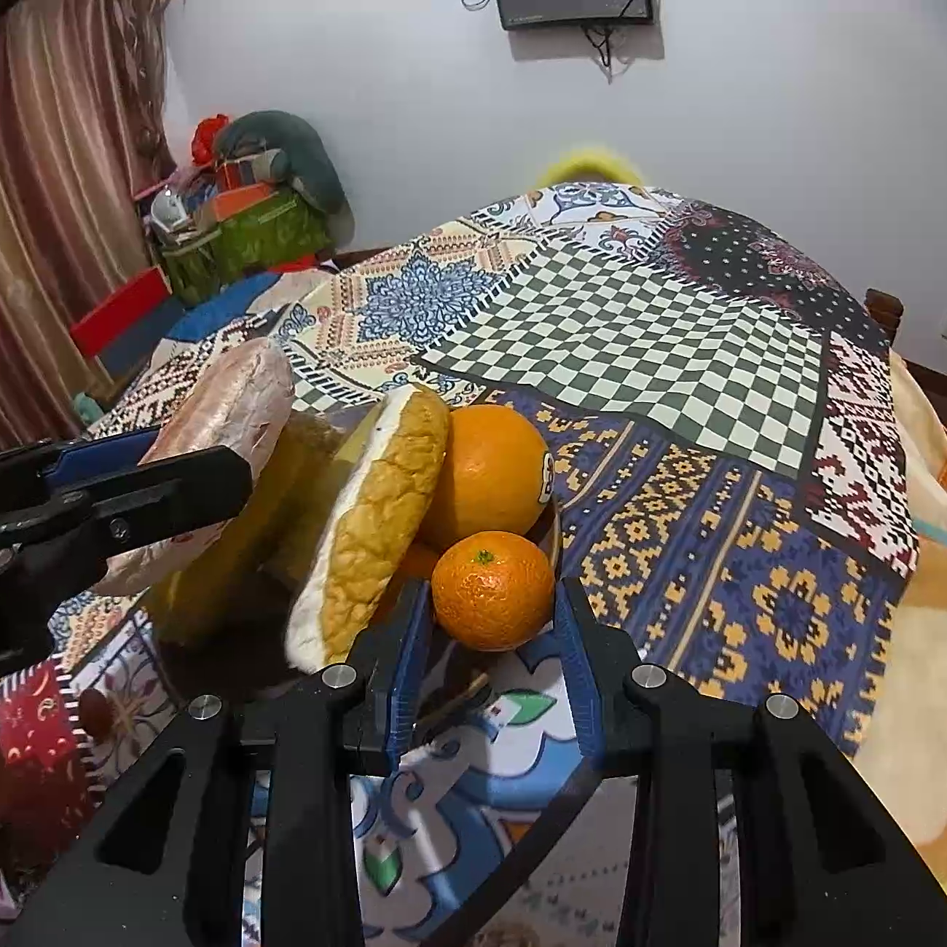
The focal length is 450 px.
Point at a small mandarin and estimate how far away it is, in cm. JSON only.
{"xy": [494, 598], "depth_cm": 10.8}
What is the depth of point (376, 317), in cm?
36.6
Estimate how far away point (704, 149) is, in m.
0.857
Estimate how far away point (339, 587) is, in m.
0.116
